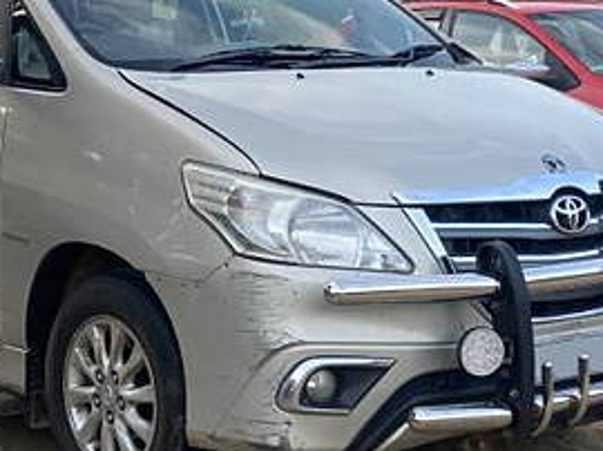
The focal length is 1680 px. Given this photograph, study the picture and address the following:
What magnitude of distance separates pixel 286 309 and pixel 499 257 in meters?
0.61

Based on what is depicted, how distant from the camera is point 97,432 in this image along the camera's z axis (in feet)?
16.9

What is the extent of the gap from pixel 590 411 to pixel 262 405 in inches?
39.4

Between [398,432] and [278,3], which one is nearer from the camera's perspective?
[398,432]

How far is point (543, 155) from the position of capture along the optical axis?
5.08 m

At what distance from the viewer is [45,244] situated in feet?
17.0

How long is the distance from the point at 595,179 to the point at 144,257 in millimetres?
1374

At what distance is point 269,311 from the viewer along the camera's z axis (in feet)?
15.1

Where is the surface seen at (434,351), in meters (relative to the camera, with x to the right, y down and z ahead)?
(0.36, 0.34, 4.66)

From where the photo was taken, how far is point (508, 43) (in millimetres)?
10670

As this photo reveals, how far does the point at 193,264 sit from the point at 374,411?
643mm

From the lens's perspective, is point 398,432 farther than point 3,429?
No

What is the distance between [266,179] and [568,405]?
107 cm

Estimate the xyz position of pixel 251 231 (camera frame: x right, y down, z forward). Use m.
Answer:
(-0.14, 0.02, 4.66)

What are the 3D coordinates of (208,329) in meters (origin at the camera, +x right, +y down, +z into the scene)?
(-0.26, 0.29, 4.69)

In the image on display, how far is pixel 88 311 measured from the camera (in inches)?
200

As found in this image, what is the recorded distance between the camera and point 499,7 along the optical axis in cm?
1082

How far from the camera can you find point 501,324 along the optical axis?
4.70 metres

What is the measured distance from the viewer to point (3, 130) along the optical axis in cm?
539

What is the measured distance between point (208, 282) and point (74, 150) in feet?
2.41

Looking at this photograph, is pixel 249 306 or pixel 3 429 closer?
pixel 249 306
